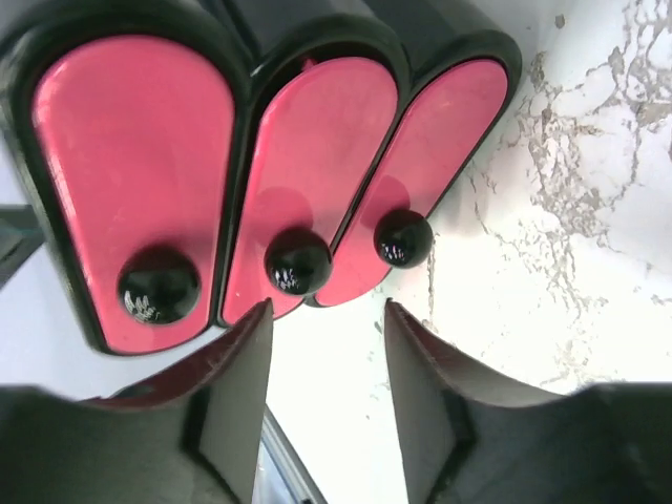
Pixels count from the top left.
Pixel [479, 329] sits 223 mm from the camera.
Pixel [67, 207] appears at a camera distance of 125 mm.
The depth of pixel [293, 425] minus the depth of pixel [239, 293] comes out to 331 mm.
The straight-line distance between pixel [369, 211] and pixel [239, 293] is 79 mm.
Measured from the camera, pixel [222, 98] is 118 mm away.
The camera depth at pixel [369, 211] is 201 mm.
The distance from the camera to pixel [243, 85] is 119 mm.
The straight-line distance between pixel [243, 85] and pixel [222, 98] is 7 mm.
